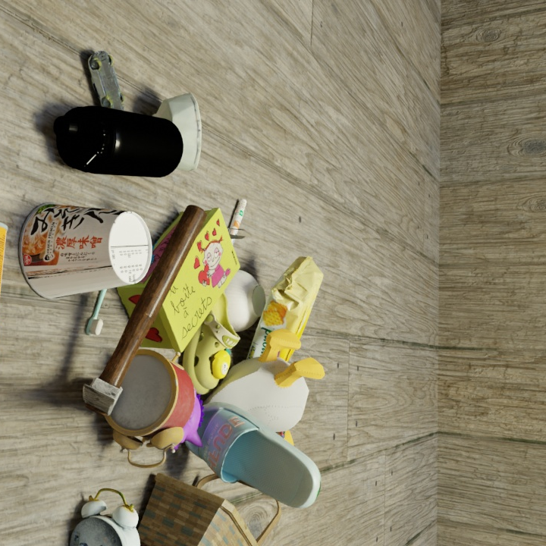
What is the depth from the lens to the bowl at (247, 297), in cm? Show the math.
Opposite edges: (241, 269), (241, 331)
Physical size across the line of sight ≈ 11.2 cm
Apparent size = 331 - 269 = 62 px
Focal length ≈ 700 px
Distance = focal length × physical size / apparent size = 700 × 11.2 / 62 = 126.5 cm
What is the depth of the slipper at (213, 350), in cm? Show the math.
Opposite edges: (223, 295), (200, 394)
Physical size across the line of sight ≈ 17.0 cm
Apparent size = √((223 - 200)² + (394 - 295)²) = 102 px
Distance = focal length × physical size / apparent size = 700 × 17.0 / 102 = 116.7 cm
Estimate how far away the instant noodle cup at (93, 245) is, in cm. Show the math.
Opposite edges: (18, 251), (152, 251)
Physical size across the line of sight ≈ 16.3 cm
Apparent size = 152 - 18 = 134 px
Distance = focal length × physical size / apparent size = 700 × 16.3 / 134 = 85.1 cm
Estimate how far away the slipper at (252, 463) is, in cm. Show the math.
Opposite edges: (198, 428), (317, 494)
Physical size across the line of sight ≈ 20.8 cm
Apparent size = √((317 - 198)² + (494 - 428)²) = 136 px
Distance = focal length × physical size / apparent size = 700 × 20.8 / 136 = 107.1 cm
